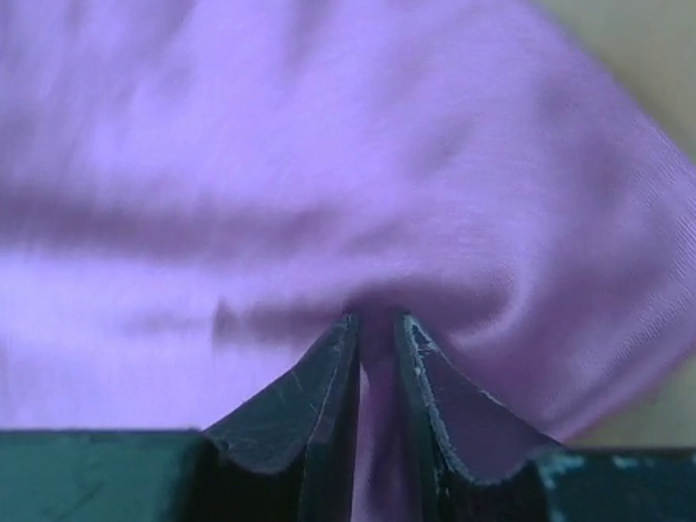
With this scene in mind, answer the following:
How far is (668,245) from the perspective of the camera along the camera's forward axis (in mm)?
131

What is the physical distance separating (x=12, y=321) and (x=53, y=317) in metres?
0.01

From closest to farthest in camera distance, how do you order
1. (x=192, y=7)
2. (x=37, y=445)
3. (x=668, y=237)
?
(x=37, y=445) → (x=668, y=237) → (x=192, y=7)

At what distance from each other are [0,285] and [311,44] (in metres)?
0.12

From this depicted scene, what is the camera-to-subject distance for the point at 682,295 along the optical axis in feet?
0.43

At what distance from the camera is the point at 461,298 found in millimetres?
145

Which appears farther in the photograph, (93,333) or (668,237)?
(93,333)

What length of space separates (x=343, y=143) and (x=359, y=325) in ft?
0.15

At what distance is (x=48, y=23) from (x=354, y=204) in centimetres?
10.3

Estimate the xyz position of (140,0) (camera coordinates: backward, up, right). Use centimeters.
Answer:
(-16.9, 7.0, -5.6)

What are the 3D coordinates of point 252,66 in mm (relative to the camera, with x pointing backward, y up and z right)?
(-161, 49, -24)

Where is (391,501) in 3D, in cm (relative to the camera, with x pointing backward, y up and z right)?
(-15.5, -5.9, 1.1)

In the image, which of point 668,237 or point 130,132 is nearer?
point 668,237

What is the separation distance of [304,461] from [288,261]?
0.10 m

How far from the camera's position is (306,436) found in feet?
0.26

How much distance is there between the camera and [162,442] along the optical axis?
3.5 centimetres

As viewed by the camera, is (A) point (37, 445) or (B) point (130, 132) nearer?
(A) point (37, 445)

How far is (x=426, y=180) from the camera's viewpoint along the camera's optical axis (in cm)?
14.8

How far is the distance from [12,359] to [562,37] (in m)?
0.18

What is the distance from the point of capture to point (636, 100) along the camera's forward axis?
13.1cm

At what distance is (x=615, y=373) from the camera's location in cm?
14.0

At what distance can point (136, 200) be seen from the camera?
17.3cm

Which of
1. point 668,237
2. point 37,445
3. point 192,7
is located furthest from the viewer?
point 192,7
